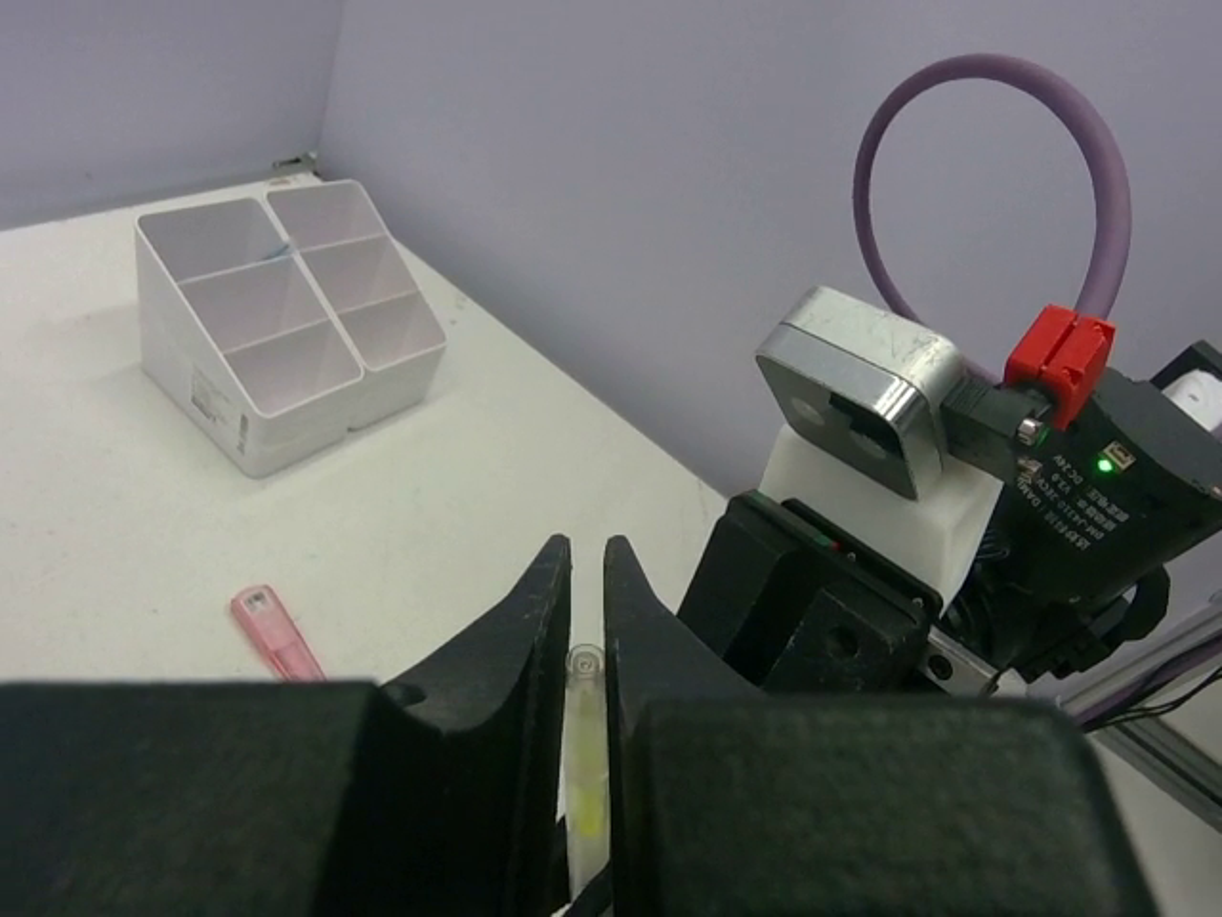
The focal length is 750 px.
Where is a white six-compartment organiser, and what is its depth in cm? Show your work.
Position in the image: (291, 333)
Opposite edges: (149, 374), (397, 250)
Size in the image = √((397 − 149)² + (374 − 250)²) = 277 px
Actual size ≈ 21.7 cm
Distance from the camera = focal length × actual size / size in the image = 750 × 21.7 / 277 = 58.8 cm
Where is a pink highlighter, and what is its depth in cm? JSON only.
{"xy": [256, 606], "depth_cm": 47.9}
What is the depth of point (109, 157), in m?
0.689
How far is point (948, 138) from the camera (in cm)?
58.5
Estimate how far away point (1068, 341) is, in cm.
15.2
